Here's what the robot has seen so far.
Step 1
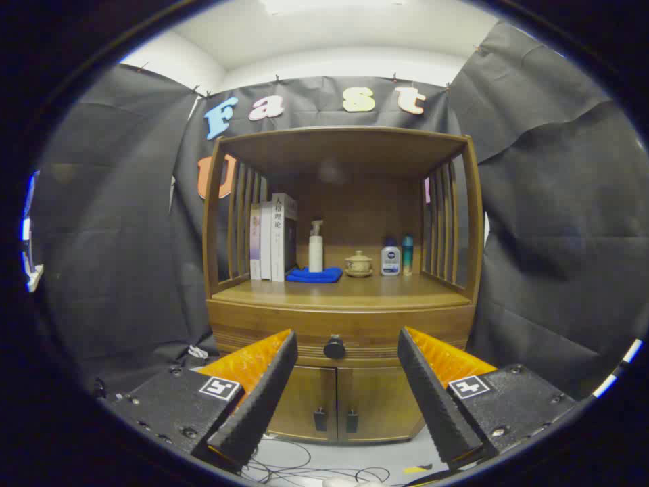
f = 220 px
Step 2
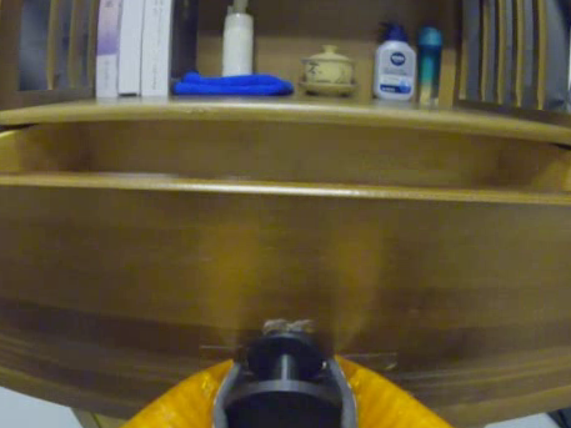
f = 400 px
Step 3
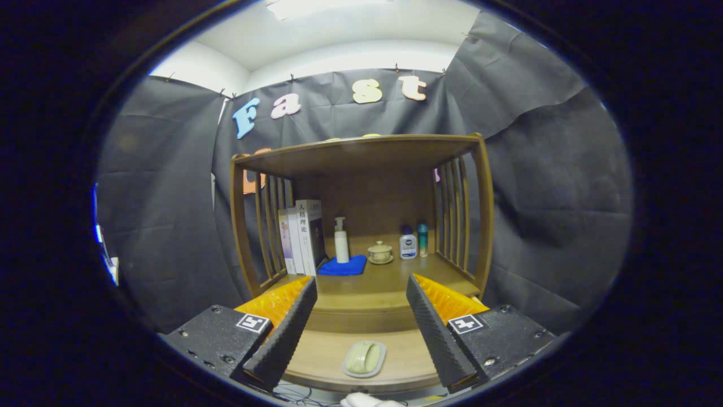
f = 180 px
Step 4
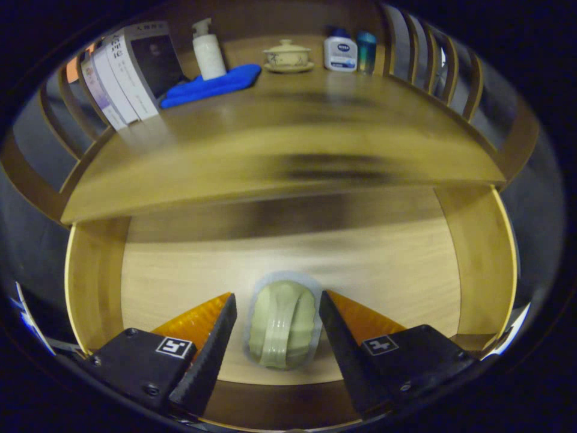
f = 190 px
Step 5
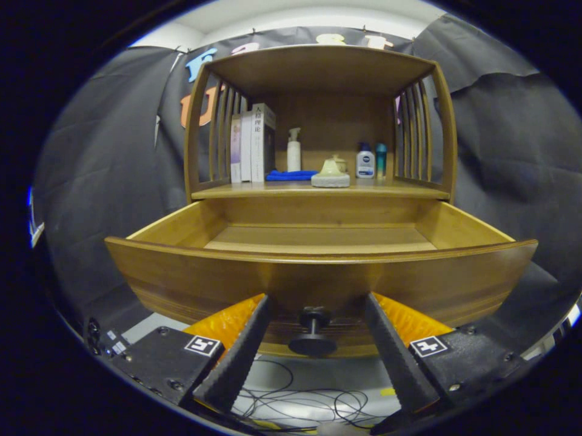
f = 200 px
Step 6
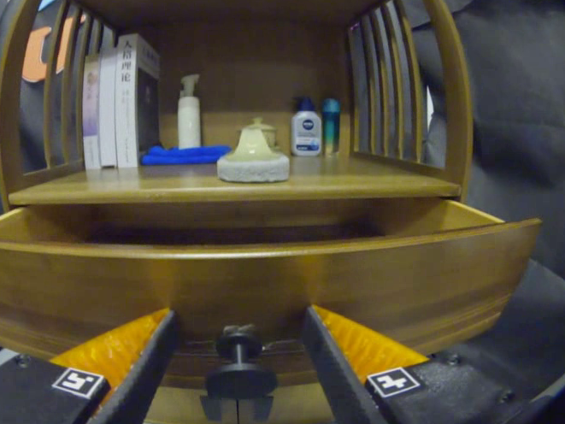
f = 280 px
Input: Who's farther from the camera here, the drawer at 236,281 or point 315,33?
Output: point 315,33
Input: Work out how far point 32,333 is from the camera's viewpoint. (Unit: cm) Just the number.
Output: 12.1
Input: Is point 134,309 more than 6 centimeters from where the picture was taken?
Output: Yes.
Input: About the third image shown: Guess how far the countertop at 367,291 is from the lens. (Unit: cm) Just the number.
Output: 39.7
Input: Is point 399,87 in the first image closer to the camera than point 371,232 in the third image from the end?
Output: No.
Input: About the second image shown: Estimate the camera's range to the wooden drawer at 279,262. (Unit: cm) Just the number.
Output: 12.8
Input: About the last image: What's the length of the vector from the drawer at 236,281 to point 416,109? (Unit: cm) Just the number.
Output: 40.9
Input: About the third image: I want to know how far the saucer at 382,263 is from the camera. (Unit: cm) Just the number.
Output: 57.6
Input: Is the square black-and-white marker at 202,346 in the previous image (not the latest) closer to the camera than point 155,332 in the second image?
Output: Yes.
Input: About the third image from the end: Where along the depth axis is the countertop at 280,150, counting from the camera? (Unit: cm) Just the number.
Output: 11.9
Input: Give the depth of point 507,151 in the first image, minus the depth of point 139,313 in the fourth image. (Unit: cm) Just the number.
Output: 45.7
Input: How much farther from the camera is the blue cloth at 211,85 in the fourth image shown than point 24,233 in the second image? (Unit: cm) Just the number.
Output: 6.5
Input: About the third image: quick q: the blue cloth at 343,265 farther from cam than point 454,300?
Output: Yes.
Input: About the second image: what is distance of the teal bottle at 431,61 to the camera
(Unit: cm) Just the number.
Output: 56.6
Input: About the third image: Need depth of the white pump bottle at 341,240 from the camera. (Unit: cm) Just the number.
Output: 61.0
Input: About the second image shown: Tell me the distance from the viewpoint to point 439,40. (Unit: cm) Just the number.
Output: 55.3
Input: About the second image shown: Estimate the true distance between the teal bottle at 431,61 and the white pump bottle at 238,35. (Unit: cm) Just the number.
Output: 30.6
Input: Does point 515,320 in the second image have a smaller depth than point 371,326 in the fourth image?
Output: No.
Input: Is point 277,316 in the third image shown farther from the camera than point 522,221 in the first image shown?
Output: No.
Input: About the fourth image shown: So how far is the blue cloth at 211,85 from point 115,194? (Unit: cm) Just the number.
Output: 21.0
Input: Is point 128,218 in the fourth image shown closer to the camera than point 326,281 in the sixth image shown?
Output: No.
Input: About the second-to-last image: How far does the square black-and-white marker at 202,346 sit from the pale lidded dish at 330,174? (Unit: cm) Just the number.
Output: 35.1
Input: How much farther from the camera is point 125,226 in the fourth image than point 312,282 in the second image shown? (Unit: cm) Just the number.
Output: 9.2
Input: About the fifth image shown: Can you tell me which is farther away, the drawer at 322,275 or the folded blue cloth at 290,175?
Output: folded blue cloth
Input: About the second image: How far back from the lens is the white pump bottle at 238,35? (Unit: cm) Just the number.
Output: 54.5
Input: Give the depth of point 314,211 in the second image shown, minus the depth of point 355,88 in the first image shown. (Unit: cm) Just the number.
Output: -83.7
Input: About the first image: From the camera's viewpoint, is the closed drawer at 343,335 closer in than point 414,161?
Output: Yes.
